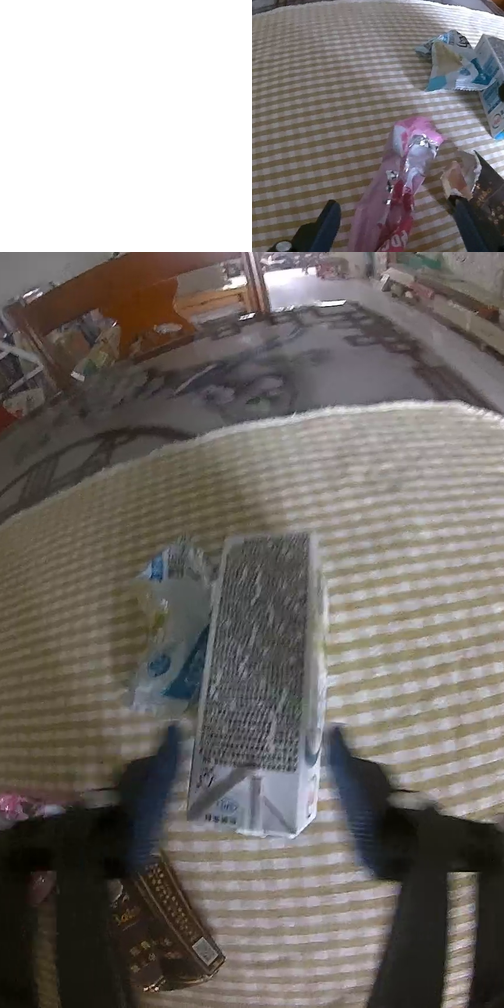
Query: What's the z-distance of the spot at <459, 51> from the camera?
1. 211 millimeters 2. 296 millimeters
Result: 1
Query: What is the direct line distance between the spot at <303, 100> and the striped cloth at <262, 104>?
1. 64 millimeters 2. 43 millimeters 3. 95 millimeters 4. 141 millimeters
Result: 2
Query: how far away is the torn dark brown packet at <495, 201> from the camera in this shot
1. 253 millimeters 2. 145 millimeters
Result: 2
Query: Range to the striped cloth at <262, 104>?
1. 185 millimeters 2. 275 millimeters 3. 124 millimeters
Result: 1
Query: Please report the distance between the lens and the spot at <386, 66>.
1. 724 millimeters 2. 227 millimeters 3. 405 millimeters
Result: 2
Query: Could you estimate how far the spot at <396, 112> is from the camera?
1. 319 millimeters 2. 198 millimeters
Result: 2
